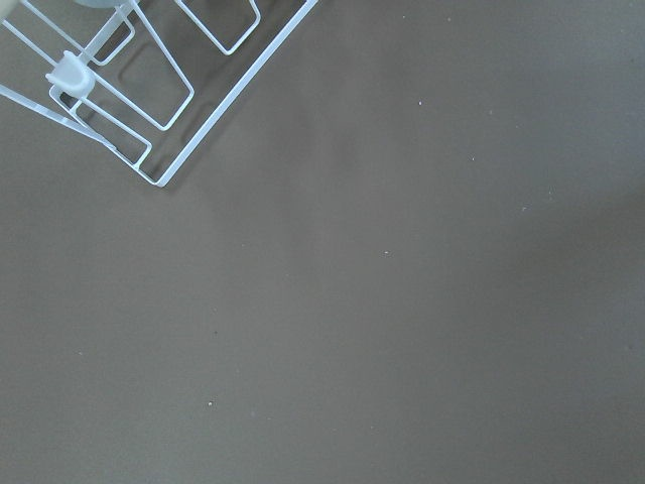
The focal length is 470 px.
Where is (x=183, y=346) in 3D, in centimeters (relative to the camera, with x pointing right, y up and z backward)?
(-12.3, -9.0, -41.3)

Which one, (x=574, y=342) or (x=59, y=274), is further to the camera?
(x=59, y=274)

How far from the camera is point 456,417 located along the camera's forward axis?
0.398 meters

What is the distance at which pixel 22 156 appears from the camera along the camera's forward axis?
16.79 inches

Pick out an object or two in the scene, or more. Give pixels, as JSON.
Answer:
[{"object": "wire rack", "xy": [152, 81]}]

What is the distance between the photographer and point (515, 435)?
394 millimetres

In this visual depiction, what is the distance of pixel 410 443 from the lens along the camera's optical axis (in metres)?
0.400

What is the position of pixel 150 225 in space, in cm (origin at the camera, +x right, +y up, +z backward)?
(-15.3, 1.7, -41.7)

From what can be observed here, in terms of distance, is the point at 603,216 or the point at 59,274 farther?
the point at 59,274

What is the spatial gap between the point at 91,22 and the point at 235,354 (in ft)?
1.071

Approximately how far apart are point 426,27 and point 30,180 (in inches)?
14.93

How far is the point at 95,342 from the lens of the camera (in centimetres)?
41.8

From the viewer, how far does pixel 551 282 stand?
0.395m

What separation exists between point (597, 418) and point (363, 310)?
21.4 cm

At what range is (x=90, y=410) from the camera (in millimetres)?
418

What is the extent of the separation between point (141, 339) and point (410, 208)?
0.864 feet

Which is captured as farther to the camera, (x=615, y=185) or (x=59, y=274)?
(x=59, y=274)

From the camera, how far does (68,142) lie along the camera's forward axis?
424 millimetres
